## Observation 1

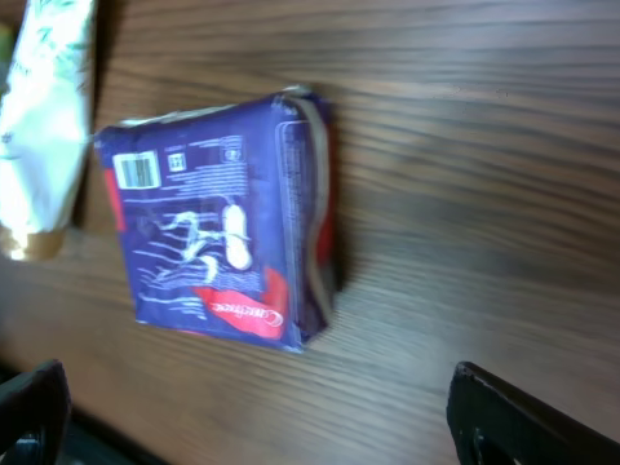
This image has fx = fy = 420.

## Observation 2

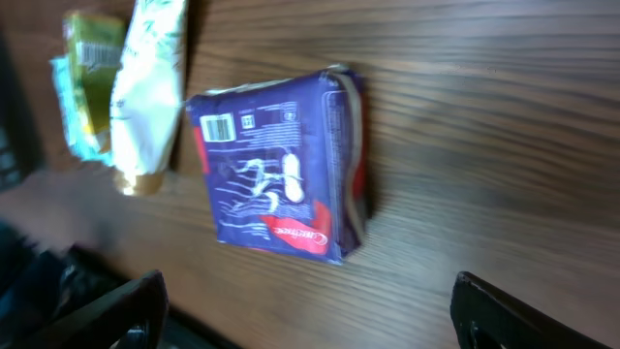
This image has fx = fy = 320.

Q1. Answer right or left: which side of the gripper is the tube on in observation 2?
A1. left

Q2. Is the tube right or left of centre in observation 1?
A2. left

